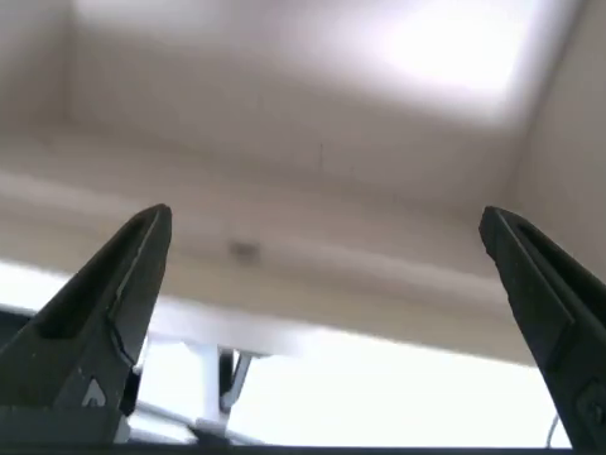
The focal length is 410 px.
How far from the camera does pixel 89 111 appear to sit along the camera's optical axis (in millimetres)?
253

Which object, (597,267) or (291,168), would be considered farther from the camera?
(291,168)

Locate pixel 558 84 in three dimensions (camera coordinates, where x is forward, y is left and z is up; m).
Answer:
(0.245, -0.152, 0.086)

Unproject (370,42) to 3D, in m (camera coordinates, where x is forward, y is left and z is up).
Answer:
(0.238, -0.039, 0.107)

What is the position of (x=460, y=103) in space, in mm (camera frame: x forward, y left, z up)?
(252, -96, 76)

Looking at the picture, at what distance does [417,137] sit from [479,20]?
7.2 centimetres

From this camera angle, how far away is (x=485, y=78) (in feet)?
0.809

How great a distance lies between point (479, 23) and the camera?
235 millimetres

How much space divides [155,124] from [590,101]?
247mm

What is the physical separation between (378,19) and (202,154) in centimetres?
13.3

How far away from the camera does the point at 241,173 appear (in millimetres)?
263

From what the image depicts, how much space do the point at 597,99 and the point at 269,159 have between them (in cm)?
18.4

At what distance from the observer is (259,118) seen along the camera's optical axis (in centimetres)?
25.6

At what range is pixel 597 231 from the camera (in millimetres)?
195

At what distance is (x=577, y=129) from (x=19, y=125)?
303 millimetres

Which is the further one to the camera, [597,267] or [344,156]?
[344,156]

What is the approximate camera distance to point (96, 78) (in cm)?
24.5

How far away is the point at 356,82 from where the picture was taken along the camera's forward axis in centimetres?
24.7

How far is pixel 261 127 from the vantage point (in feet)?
0.846

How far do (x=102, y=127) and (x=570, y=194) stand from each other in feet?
0.900
